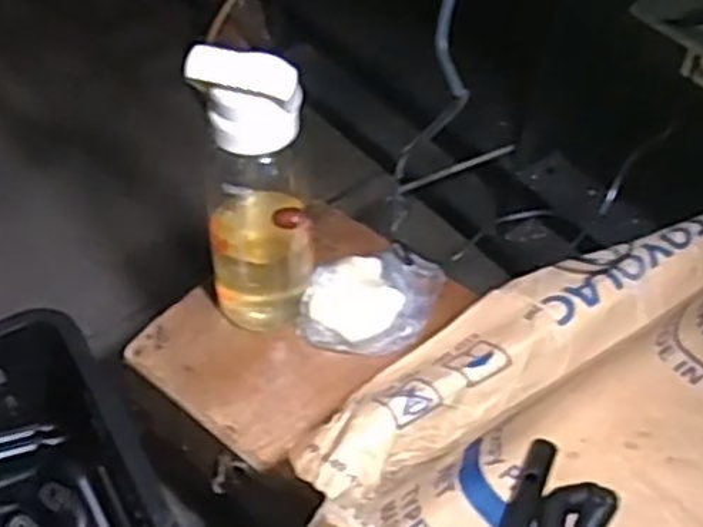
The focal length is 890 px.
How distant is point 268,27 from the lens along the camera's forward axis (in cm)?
127.3

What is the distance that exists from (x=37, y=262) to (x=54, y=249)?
0.028 metres

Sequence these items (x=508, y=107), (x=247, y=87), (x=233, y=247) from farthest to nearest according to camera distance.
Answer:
1. (x=508, y=107)
2. (x=233, y=247)
3. (x=247, y=87)

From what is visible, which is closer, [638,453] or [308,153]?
[638,453]

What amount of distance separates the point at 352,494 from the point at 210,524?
0.417 m

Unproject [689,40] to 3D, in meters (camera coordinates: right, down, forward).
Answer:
(0.239, -0.158, 0.641)

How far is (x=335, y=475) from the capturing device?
0.590 metres

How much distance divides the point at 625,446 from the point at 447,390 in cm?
22.1

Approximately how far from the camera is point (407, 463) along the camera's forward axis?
0.627 m

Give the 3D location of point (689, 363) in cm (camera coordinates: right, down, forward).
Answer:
(30.4, 9.0, 81.4)

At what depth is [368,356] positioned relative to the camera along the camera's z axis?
78.3 cm

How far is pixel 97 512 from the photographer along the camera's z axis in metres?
0.714

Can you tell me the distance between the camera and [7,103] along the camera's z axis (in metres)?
1.311

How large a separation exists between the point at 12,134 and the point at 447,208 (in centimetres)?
64.2

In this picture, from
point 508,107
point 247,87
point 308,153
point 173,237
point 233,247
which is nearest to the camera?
point 247,87

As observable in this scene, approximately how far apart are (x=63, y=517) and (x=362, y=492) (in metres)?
0.263

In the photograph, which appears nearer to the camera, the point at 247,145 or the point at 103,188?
the point at 247,145

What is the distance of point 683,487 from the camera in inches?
28.97

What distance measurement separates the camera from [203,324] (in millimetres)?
807

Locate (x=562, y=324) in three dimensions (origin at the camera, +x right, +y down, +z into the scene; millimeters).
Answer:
(157, 45, 671)

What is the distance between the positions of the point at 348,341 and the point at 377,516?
6.68 inches

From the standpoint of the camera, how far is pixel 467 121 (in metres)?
1.071

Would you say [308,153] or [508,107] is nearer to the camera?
[508,107]
